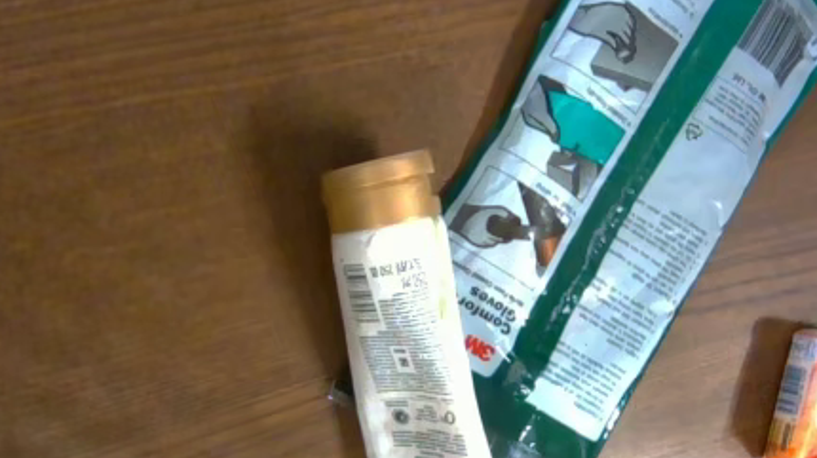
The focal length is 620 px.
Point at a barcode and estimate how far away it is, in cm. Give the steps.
Location: (778, 33)
Opposite edges: (758, 60), (797, 10)
Size in pixels = √((797 - 758)² + (60 - 10)²) = 63 px
Physical size ≈ 3.1 cm
Distance from the camera = focal length × physical size / size in pixels = 620 × 3.1 / 63 = 30.5 cm
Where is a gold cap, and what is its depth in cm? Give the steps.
Location: (377, 190)
Opposite edges: (326, 204), (428, 182)
Size in pixels = √((428 - 326)² + (204 - 182)²) = 104 px
Physical size ≈ 4.2 cm
Distance from the camera = focal length × physical size / size in pixels = 620 × 4.2 / 104 = 25.0 cm
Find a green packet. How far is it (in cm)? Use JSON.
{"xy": [694, 40], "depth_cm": 28.8}
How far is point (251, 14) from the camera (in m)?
0.27
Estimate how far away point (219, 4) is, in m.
0.27
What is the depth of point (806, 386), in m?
0.31
